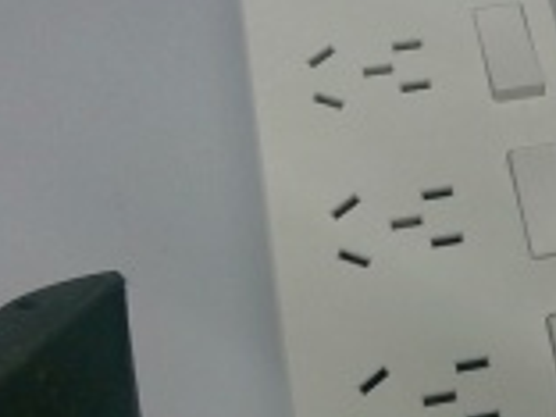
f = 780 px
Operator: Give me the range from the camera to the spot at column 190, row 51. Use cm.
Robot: around 25.1 cm
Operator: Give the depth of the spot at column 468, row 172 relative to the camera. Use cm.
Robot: around 19.3 cm
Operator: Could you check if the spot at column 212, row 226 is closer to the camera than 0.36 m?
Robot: yes
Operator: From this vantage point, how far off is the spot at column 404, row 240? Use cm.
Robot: around 19.0 cm
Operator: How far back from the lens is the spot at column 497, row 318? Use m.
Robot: around 0.178 m
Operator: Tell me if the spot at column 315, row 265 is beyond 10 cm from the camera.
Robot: yes
